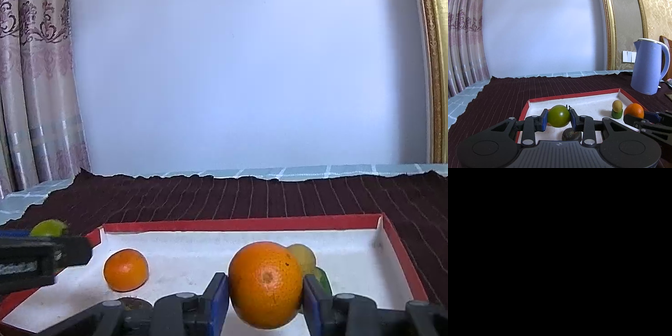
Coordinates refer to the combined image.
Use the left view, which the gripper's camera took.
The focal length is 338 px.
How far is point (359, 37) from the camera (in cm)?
76.7
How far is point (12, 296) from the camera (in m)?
0.225
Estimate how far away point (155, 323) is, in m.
0.077
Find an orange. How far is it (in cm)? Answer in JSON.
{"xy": [265, 284], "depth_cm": 12.9}
